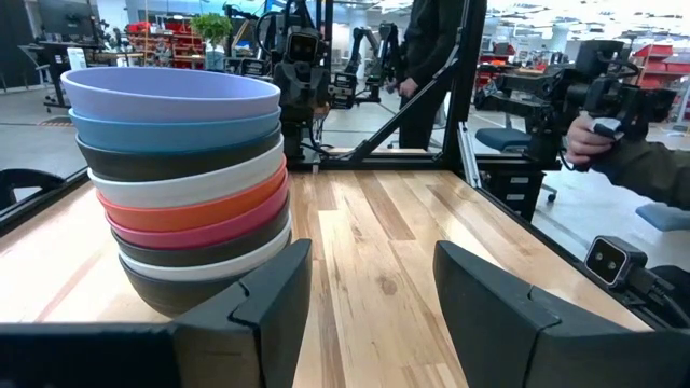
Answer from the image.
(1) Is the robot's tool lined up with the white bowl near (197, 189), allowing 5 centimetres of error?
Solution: no
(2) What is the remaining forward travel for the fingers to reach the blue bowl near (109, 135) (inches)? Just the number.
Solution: 4.4
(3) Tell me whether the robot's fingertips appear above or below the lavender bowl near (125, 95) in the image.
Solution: below
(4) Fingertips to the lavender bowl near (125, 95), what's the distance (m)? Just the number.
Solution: 0.181
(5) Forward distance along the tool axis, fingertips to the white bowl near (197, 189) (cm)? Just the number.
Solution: 12.2
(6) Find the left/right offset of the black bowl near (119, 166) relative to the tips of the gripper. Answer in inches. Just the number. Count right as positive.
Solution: -6.0
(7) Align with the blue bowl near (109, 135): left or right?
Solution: left
